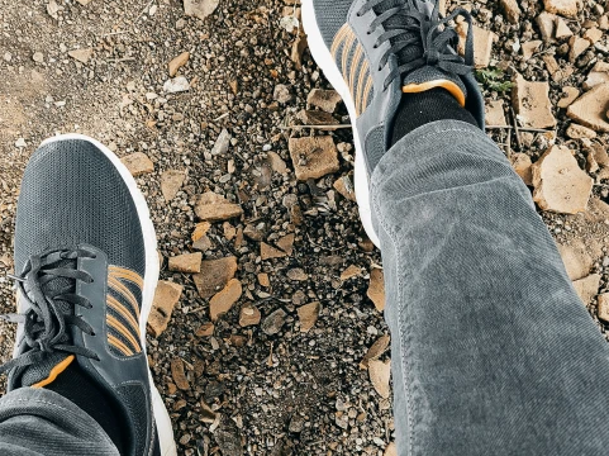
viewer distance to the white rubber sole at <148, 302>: 71.1 cm
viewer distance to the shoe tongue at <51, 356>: 63.5 cm
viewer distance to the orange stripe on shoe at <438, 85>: 66.4 cm
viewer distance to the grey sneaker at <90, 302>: 66.7 cm
